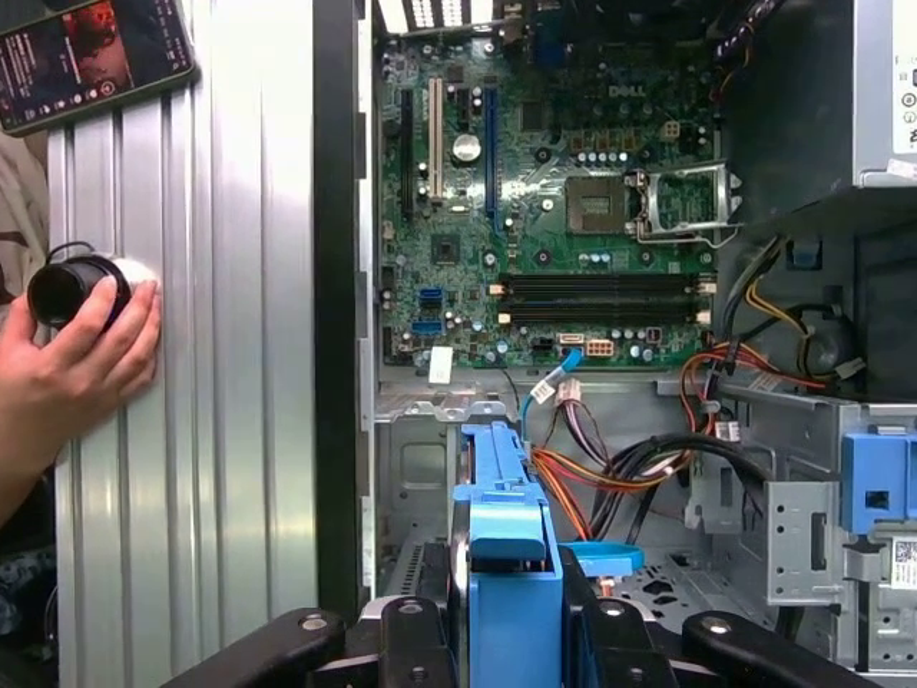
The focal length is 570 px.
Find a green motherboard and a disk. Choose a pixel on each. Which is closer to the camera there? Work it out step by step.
Green motherboard: at (552, 217), depth ~ 41.4 cm
Disk: at (503, 532), depth ~ 12.8 cm
Depths: 12.8 < 41.4
Answer: disk
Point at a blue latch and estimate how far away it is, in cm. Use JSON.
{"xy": [873, 489], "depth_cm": 26.0}
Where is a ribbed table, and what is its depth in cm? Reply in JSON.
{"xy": [217, 432], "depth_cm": 44.7}
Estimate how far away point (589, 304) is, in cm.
40.9
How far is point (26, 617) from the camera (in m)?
1.248
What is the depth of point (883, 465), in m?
0.260
